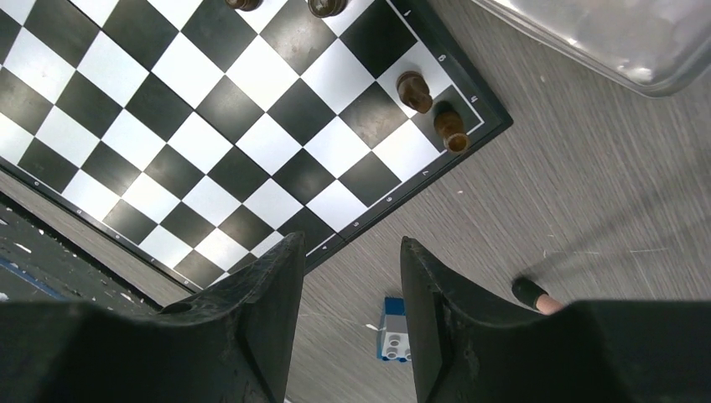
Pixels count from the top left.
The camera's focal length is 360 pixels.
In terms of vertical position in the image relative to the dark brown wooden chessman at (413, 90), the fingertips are further down.
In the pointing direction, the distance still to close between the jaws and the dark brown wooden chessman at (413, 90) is 0.080 metres.
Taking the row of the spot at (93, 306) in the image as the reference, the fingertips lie above it.
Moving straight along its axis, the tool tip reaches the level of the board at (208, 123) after 0.103 metres.
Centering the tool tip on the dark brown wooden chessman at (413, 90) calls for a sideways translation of 0.031 metres right.
